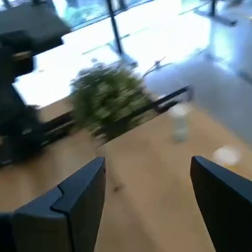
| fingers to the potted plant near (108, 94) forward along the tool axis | 344 mm |
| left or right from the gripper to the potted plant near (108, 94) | left |
